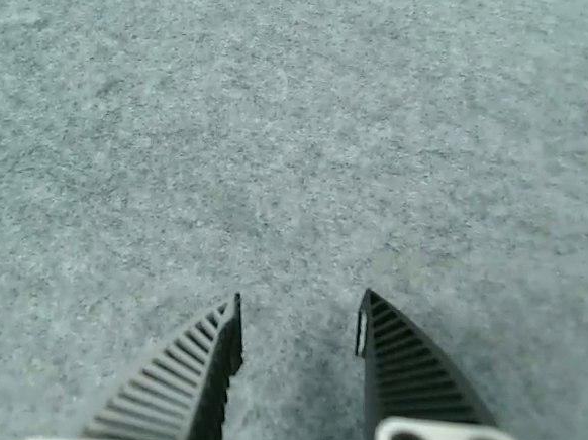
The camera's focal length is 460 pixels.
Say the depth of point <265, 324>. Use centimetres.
Roughly 18.0cm.
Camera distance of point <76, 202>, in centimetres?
The camera is 20.7cm from point <76, 202>.
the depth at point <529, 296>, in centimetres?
Around 18.5cm.
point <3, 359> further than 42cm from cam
No.
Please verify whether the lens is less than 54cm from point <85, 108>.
Yes.
